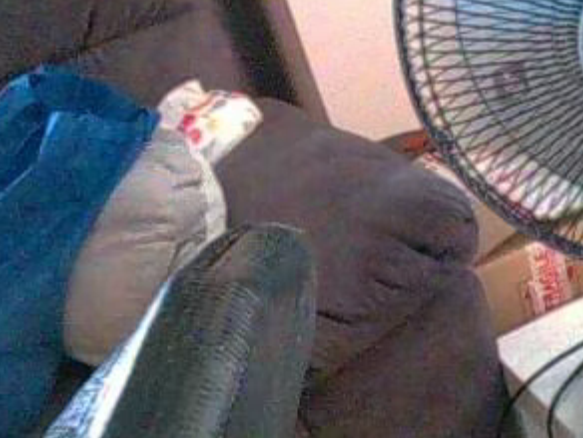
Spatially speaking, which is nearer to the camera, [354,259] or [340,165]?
[354,259]

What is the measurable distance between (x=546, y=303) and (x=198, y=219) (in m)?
0.426

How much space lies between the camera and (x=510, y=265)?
3.025 ft

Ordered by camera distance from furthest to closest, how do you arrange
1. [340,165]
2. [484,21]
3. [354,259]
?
[340,165]
[354,259]
[484,21]

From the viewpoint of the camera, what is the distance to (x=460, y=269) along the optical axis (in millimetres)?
802

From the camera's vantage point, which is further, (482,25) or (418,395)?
(418,395)

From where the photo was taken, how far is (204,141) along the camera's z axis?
1.095 meters

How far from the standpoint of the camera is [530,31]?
488 millimetres

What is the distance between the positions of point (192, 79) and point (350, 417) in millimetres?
573

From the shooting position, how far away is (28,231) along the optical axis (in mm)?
820

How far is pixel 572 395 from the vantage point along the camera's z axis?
2.557ft

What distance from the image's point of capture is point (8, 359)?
0.814 meters

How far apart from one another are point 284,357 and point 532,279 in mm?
895

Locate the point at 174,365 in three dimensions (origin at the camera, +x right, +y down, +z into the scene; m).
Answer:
(-0.009, 0.012, 0.070)

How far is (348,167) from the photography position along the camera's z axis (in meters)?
0.882

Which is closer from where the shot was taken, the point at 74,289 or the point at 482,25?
the point at 482,25

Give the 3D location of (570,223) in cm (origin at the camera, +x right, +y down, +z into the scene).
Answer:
(19.0, 0.3, 52.5)

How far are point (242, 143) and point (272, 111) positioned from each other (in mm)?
111

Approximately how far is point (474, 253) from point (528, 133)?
31.3 cm

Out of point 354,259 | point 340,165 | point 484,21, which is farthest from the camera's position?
point 340,165

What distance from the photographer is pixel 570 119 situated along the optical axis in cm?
49.6

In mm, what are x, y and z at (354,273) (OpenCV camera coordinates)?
(62, 51, 769)
